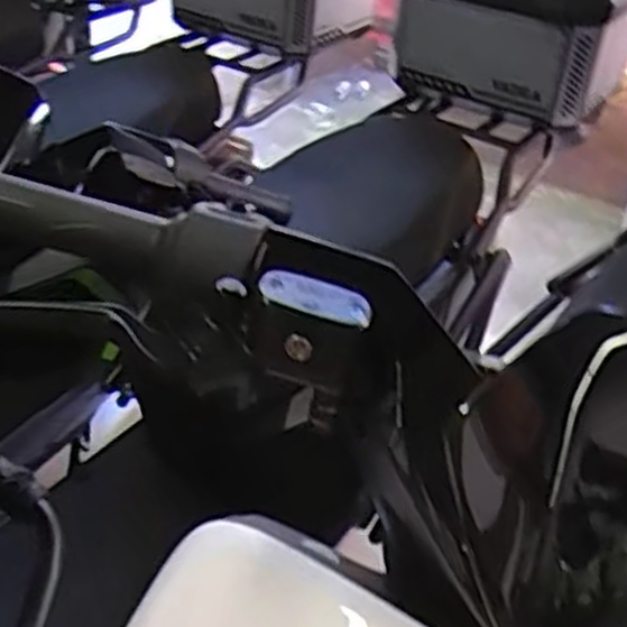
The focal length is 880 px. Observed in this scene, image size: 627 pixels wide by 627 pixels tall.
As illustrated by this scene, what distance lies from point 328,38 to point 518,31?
44.9 centimetres

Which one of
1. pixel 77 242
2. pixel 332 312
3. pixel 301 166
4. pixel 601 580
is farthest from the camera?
pixel 301 166

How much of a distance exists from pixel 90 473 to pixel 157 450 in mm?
114

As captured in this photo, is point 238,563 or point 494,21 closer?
point 238,563

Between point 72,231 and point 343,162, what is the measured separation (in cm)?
98.7

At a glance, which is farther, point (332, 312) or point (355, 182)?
point (355, 182)

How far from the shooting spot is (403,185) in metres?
1.420

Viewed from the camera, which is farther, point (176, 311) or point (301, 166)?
point (301, 166)

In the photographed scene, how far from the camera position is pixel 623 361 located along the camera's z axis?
703 millimetres

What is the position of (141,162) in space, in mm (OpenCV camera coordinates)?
(-150, -132, 757)

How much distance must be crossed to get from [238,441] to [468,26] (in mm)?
836

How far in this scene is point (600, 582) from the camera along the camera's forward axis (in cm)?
58.9

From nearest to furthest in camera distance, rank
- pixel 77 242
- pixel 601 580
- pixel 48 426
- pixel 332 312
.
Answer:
pixel 332 312 → pixel 77 242 → pixel 601 580 → pixel 48 426

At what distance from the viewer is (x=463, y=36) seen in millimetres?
1538

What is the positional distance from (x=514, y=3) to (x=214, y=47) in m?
0.708

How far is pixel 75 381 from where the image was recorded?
57.66 inches

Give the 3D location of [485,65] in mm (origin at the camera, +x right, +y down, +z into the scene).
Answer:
(308, -444, 1549)

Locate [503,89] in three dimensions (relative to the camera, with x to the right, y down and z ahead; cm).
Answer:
(34.2, -40.4, 156.2)

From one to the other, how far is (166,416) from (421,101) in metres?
0.852

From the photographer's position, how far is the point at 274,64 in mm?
1831

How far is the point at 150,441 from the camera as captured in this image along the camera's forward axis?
1.334 meters

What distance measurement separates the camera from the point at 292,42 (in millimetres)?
1844

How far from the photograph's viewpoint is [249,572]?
49.9 cm
